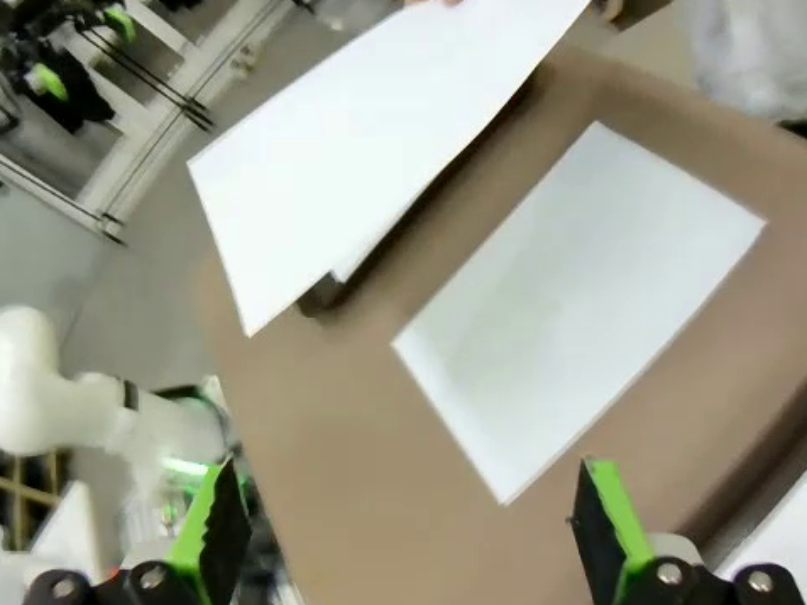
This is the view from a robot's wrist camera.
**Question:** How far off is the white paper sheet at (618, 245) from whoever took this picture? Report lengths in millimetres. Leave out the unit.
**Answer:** 482

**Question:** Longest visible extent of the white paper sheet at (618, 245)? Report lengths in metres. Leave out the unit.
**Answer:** 0.294

